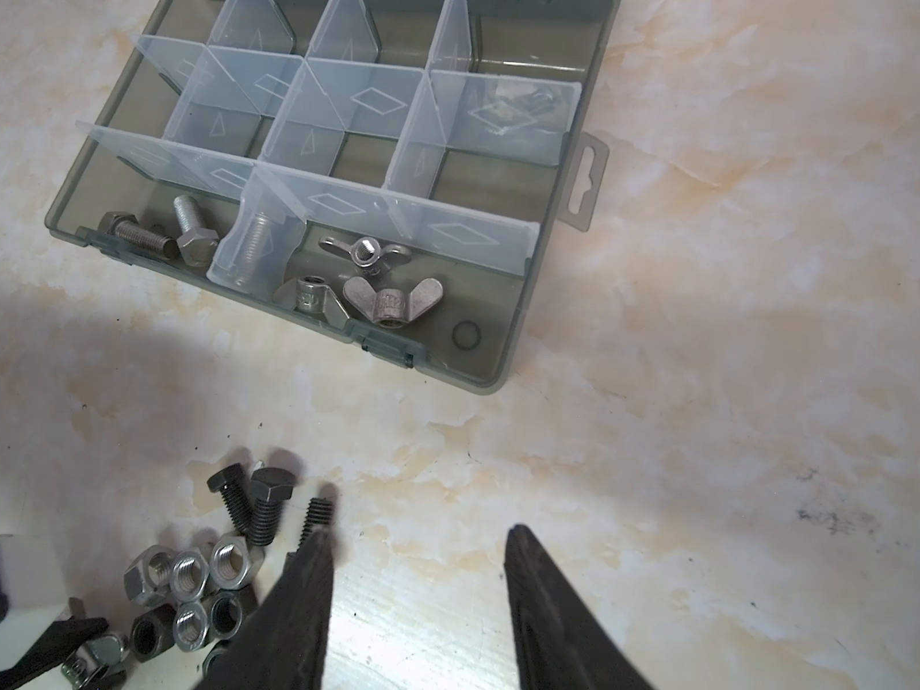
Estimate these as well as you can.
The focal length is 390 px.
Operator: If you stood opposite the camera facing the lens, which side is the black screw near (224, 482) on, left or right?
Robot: right
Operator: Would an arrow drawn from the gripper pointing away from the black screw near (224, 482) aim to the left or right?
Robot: right
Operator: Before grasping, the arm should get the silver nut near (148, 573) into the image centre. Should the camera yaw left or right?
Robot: left
